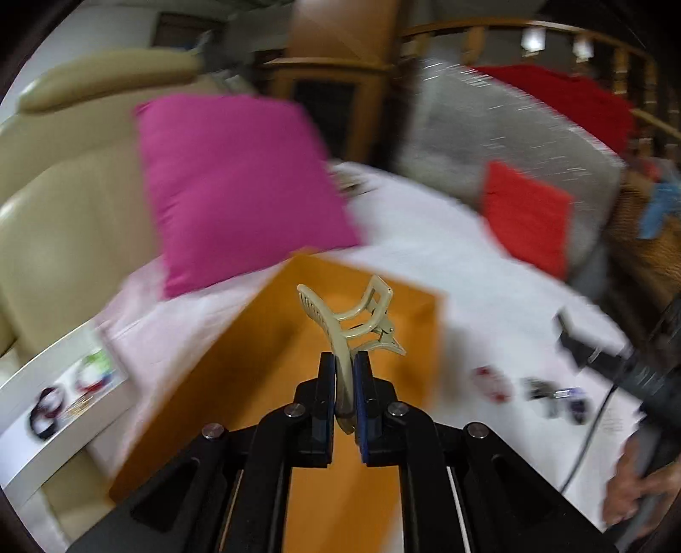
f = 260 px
> What depth does the camera see the surface at (392, 441) at?
Looks like 6.6 cm.
> What depth does the camera see the surface at (156, 112) at?
Looks like 28.5 cm.
> What depth does the camera see the surface at (265, 299) at?
Looks like 26.9 cm.
> What depth does the camera see the surface at (401, 91) at?
Looks like 80.2 cm.
> What depth does the camera see the surface at (482, 95) at?
Looks like 67.8 cm.
> What depth does the camera see the surface at (522, 201) at?
Looks like 75.6 cm.
> Find the real distance, not the image one, between the surface at (265, 299) and the surface at (482, 95).
Best guess: 107.3 cm.
> What is the Euclidean distance between the surface at (522, 201) and the surface at (392, 441)?
102.7 cm or so.
